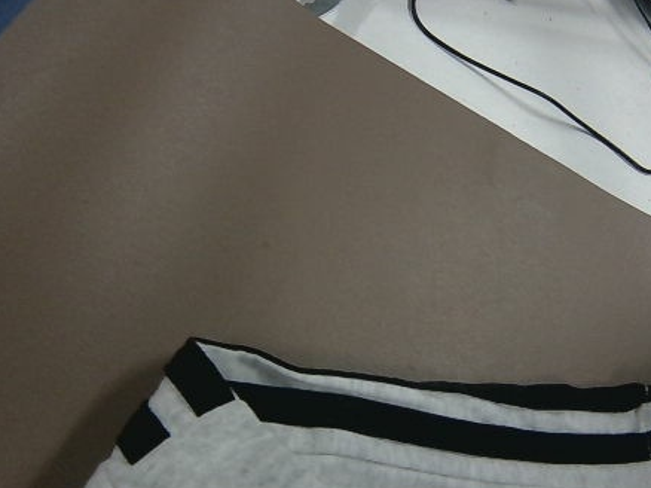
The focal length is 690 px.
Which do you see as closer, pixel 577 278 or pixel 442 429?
pixel 442 429

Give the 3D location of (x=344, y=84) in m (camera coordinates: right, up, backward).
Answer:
(0.008, 0.069, -0.299)

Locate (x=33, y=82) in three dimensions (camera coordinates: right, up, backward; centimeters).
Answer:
(-10.1, 5.6, -24.5)

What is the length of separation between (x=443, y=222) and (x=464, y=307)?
0.037 metres

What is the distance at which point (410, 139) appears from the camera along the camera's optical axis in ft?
0.987

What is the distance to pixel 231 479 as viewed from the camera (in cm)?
19.6

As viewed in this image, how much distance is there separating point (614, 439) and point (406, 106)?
166mm

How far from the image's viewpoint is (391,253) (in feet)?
0.896

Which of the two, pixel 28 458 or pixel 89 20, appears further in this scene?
pixel 89 20

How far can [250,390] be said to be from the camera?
22.3cm

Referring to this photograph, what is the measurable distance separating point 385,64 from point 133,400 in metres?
0.184

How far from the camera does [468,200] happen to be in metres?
0.299

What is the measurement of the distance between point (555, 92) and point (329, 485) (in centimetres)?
40.3

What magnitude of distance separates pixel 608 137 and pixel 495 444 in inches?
14.09

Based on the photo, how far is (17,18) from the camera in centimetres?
25.3

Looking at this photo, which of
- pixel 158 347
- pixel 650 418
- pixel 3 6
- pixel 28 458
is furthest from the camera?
pixel 650 418

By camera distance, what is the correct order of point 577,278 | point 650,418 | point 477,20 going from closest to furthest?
point 650,418 < point 577,278 < point 477,20

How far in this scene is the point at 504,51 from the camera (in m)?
0.523

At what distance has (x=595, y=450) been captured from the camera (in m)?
0.268

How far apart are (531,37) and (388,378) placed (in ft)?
1.289

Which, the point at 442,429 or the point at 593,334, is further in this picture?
the point at 593,334

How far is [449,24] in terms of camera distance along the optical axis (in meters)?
0.510

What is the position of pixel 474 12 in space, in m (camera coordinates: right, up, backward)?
(0.116, 0.180, -0.527)
